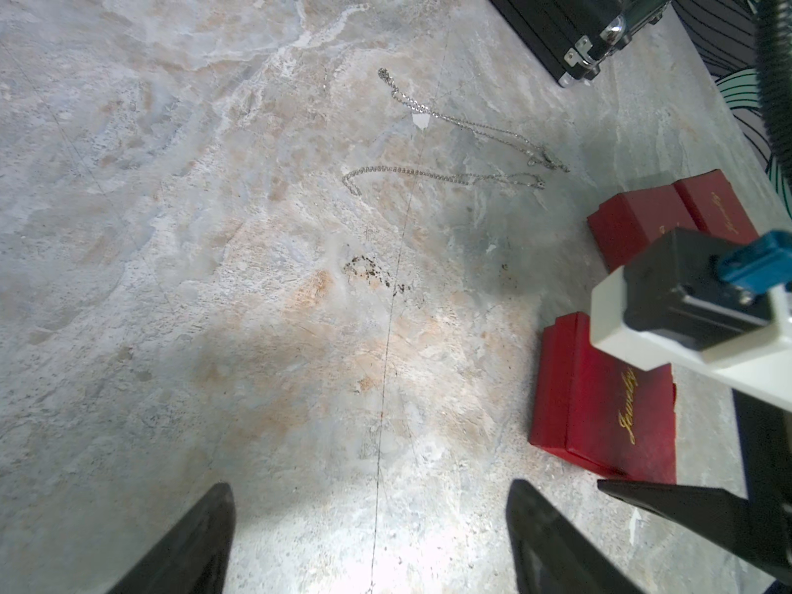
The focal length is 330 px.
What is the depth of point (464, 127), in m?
0.283
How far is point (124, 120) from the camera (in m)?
0.190
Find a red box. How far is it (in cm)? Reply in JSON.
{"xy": [602, 421], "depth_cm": 19.8}
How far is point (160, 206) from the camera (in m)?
0.183
